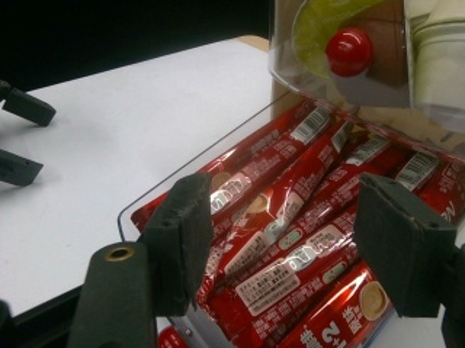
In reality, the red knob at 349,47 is 0.6 inches wide.
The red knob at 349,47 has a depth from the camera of 4.5 inches.
